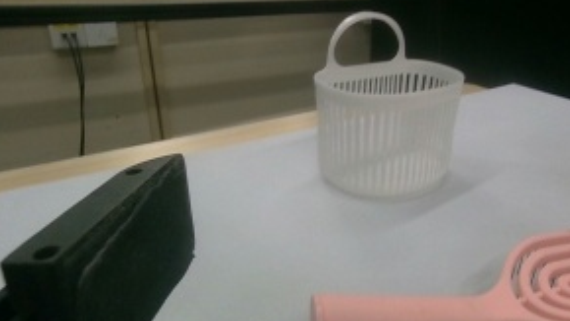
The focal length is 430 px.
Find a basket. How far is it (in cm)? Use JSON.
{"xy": [388, 101], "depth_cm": 31.4}
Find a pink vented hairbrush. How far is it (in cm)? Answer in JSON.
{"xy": [565, 312], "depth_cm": 21.4}
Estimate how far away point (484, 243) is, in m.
0.309
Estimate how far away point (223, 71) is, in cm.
152.9
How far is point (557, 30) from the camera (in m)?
1.145
